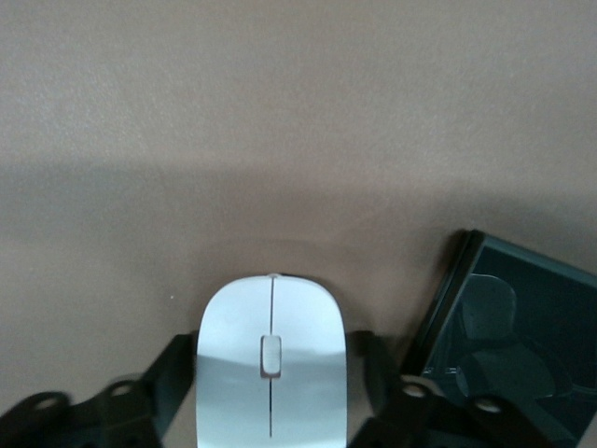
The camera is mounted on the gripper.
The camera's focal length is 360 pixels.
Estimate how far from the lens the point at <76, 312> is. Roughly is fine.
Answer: 6 in
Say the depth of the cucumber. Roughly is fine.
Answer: No cucumber in view, so I can't say.
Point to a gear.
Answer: I can't answer that: there isn't a gear in the photo.
